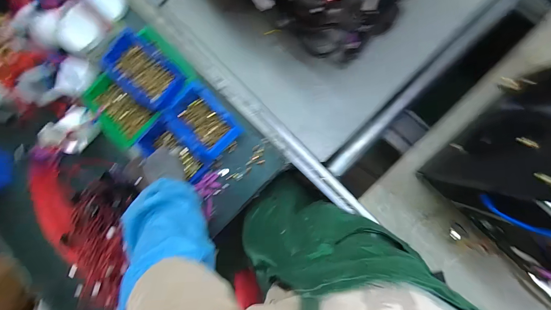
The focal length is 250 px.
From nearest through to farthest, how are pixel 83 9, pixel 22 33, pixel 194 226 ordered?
pixel 194 226, pixel 83 9, pixel 22 33

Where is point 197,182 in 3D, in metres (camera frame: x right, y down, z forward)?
(-0.193, 0.067, 0.623)

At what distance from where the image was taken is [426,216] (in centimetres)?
56.8

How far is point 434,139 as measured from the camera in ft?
1.867

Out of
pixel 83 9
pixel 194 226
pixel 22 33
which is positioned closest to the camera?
pixel 194 226

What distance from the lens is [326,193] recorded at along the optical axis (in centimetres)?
61.4

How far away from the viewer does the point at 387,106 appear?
602 millimetres

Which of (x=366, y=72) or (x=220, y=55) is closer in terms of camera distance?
(x=366, y=72)

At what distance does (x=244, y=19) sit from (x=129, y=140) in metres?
0.421

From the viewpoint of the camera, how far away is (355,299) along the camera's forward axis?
0.653ft

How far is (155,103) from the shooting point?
57.7 centimetres

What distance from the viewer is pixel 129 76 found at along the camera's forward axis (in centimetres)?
59.3

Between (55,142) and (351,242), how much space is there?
2.270 ft

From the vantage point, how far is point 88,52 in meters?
0.574

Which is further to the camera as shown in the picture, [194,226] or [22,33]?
[22,33]

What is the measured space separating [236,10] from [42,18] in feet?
1.579

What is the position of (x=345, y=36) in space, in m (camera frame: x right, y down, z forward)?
(0.158, -0.268, 0.570)

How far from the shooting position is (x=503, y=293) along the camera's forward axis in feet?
1.838

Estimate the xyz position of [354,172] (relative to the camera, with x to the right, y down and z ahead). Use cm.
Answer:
(26.3, 5.7, 83.7)

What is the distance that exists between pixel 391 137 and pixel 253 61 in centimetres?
49.2

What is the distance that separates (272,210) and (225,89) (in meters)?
0.330

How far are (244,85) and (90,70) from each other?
402mm
